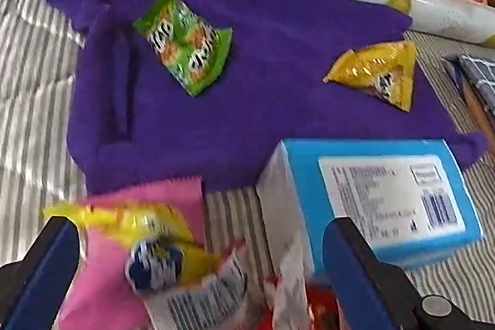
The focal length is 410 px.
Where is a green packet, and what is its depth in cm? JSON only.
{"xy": [184, 41], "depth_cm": 32.8}
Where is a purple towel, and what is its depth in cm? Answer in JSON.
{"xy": [136, 126], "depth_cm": 30.6}
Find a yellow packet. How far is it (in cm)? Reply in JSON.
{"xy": [383, 69], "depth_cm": 36.3}
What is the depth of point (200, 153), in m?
0.266
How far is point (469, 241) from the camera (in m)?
0.249
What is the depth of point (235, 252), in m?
0.219
